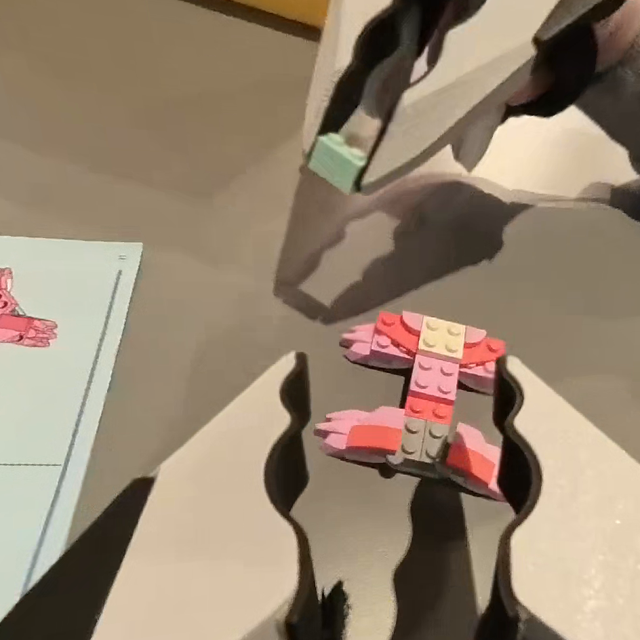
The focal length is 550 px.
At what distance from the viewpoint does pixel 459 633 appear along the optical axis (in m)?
0.139

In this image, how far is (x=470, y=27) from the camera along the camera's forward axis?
17.5 cm

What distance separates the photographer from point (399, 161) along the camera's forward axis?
6.83 inches

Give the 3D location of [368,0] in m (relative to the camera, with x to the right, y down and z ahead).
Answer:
(0.018, -0.093, 0.184)

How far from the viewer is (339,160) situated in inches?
6.91

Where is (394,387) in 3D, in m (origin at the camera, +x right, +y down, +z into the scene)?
(0.029, 0.026, 0.197)

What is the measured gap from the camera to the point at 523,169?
296mm

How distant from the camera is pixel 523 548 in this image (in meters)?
0.071

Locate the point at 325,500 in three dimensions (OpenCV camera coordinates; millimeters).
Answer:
(3, 58, 167)

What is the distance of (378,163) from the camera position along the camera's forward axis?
0.173m

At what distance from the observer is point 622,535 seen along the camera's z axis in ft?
0.233

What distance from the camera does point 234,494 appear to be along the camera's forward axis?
0.089 m
